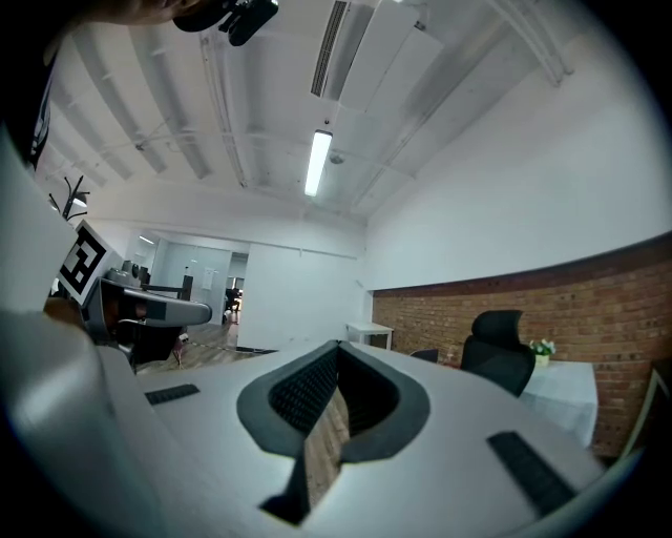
Looking through the camera, the point at column 355, row 136 is about 1.7 meters away.
Looking through the camera, the point at column 308, row 321 is about 2.8 meters away.
Looking through the camera, the point at column 389, row 204 is about 2.7 meters away.
